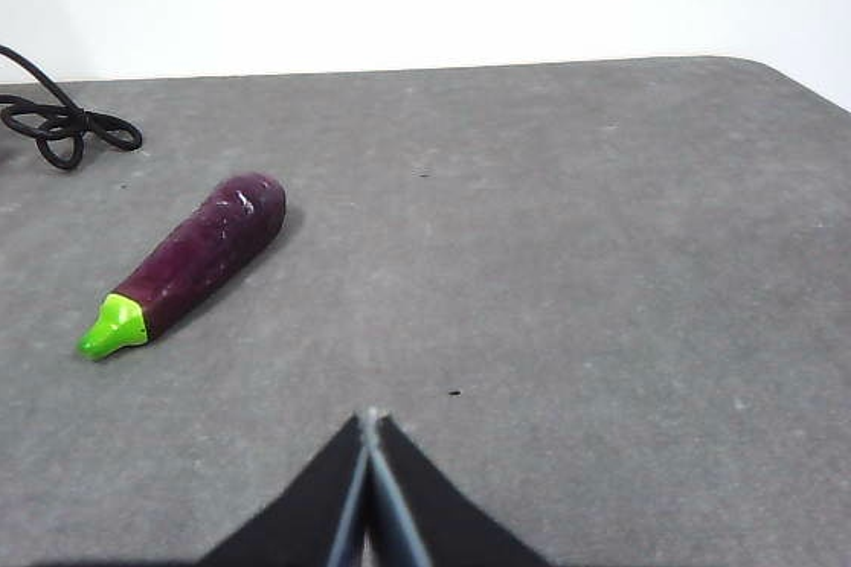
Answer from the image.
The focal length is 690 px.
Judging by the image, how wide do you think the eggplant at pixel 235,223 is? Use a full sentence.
The real-world width of the eggplant at pixel 235,223 is close to 3.7 cm.
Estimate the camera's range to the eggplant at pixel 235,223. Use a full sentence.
From where the picture was taken, the eggplant at pixel 235,223 is about 38.7 cm away.
